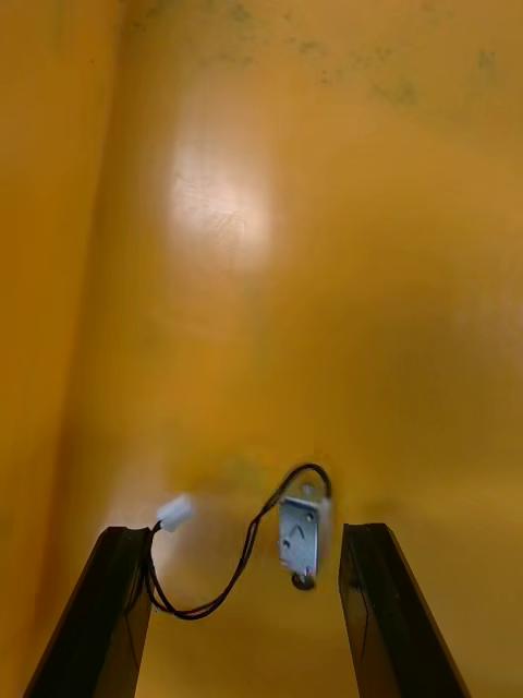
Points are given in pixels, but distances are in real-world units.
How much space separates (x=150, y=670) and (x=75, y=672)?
0.273ft

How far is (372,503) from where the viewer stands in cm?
11.5

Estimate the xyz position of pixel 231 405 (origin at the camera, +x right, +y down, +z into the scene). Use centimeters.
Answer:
(-0.5, 1.8, 11.4)

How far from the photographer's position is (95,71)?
97mm

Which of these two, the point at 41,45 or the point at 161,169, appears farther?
the point at 161,169

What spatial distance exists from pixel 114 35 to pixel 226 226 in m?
0.05

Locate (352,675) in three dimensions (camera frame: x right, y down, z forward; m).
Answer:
(0.030, 0.100, 0.126)

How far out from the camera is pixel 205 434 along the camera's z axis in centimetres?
11.6

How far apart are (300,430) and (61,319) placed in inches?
2.66

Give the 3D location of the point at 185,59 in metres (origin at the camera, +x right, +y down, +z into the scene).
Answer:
(-0.015, -0.065, 0.099)

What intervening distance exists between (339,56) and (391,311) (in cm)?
6.0

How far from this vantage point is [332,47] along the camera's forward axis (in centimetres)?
9.7

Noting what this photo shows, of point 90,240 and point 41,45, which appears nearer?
point 41,45

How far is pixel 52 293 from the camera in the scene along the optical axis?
0.337ft

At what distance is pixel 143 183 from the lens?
0.345 feet

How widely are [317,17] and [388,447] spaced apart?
0.10m

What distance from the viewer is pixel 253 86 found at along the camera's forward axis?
0.10 metres

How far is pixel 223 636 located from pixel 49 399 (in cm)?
8.7

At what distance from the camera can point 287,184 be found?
103 mm

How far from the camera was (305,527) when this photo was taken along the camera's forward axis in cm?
11.1
